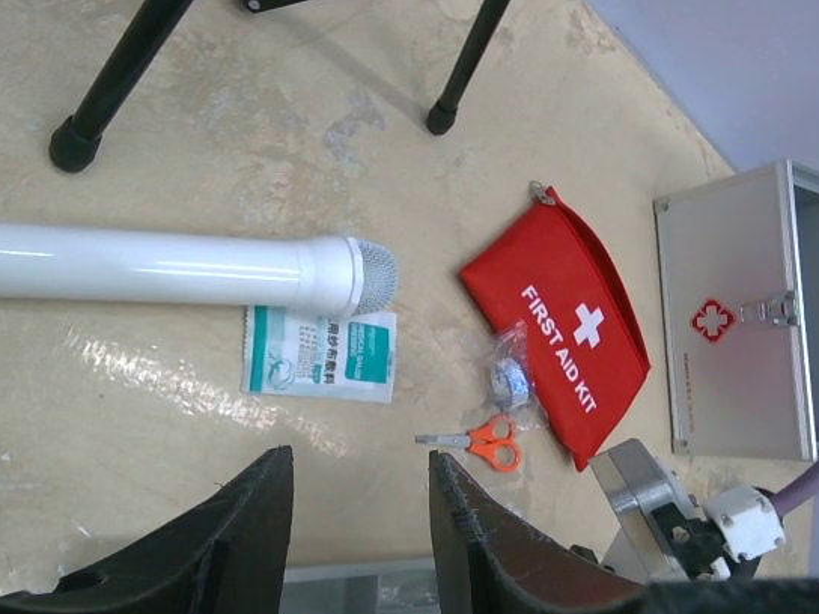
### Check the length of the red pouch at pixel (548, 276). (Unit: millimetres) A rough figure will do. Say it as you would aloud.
One hundred eighty millimetres

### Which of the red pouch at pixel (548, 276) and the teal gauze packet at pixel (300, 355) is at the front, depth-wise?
The teal gauze packet

